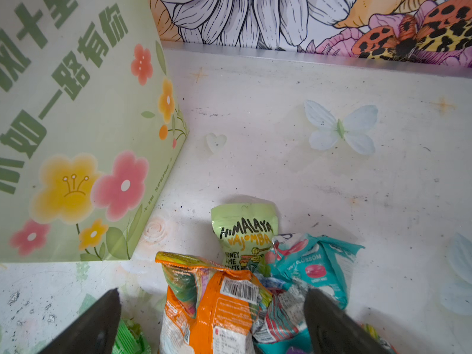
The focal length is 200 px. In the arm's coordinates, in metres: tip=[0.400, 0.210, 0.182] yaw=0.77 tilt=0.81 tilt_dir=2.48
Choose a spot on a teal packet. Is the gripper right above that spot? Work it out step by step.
Teal packet: at (307, 258)
Spot straight below the gripper: (225, 281)
Gap right in the image ≈ 0.080 m
Gap up in the image ≈ 0.018 m
Image right, in the arm's axes = (cos(yaw), sin(yaw)) = (cos(0.77), sin(0.77)) = (0.718, 0.696)
Image up, in the arm's axes = (-sin(yaw), cos(yaw)) = (-0.696, 0.718)
Move = gap right × image right + gap up × image up = 0.080 × (0.718, 0.696) + 0.018 × (-0.696, 0.718) = (0.045, 0.069) m
New position = tip + move = (0.400, 0.210) + (0.045, 0.069) = (0.445, 0.279) m
Distance to move = √(0.045² + 0.069²) = 0.082 m
Lined up (within 0.02 m)? 0.082 ≥ 0.02, so no
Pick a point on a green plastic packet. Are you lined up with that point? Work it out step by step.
Green plastic packet: at (244, 224)
Spot straight below the gripper: (225, 281)
Gap right in the image ≈ 0.021 m
Gap up in the image ≈ 0.058 m
Image right, in the arm's axes = (cos(yaw), sin(yaw)) = (cos(0.77), sin(0.77)) = (0.718, 0.696)
Image up, in the arm's axes = (-sin(yaw), cos(yaw)) = (-0.696, 0.718)
Move = gap right × image right + gap up × image up = 0.021 × (0.718, 0.696) + 0.058 × (-0.696, 0.718) = (-0.025, 0.056) m
New position = tip + move = (0.400, 0.210) + (-0.025, 0.056) = (0.375, 0.266) m
Distance to move = √((-0.025)² + 0.056²) = 0.061 m
Lined up (within 0.02 m)? 0.061 ≥ 0.02, so no
